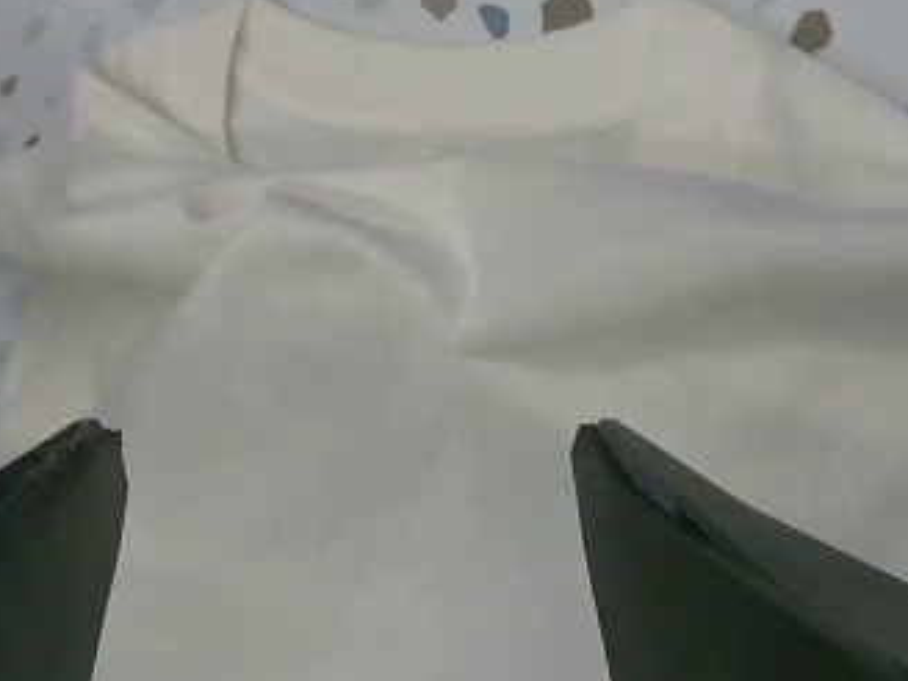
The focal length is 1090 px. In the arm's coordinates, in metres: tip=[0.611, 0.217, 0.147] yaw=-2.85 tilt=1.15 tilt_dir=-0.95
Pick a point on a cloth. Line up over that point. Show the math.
Cloth: pixel (347, 269)
Going straight down, the gripper lands at: (666, 468)
Gap right in the image ≈ -0.059 m
Gap up in the image ≈ 0.046 m
Image right, in the arm's axes = (cos(yaw), sin(yaw)) = (cos(-2.85), sin(-2.85)) = (-0.958, -0.287)
Image up, in the arm's axes = (-sin(yaw), cos(yaw)) = (0.287, -0.958)
Move = gap right × image right + gap up × image up = -0.059 × (-0.958, -0.287) + 0.046 × (0.287, -0.958) = (0.070, -0.027) m
Target = tip + move = (0.611, 0.217) + (0.070, -0.027) = (0.681, 0.190) m
Length of the move = √(0.070² + (-0.027)²) = 0.075 m
Lined up already (within 0.02 m)? 0.075 ≥ 0.02, so no
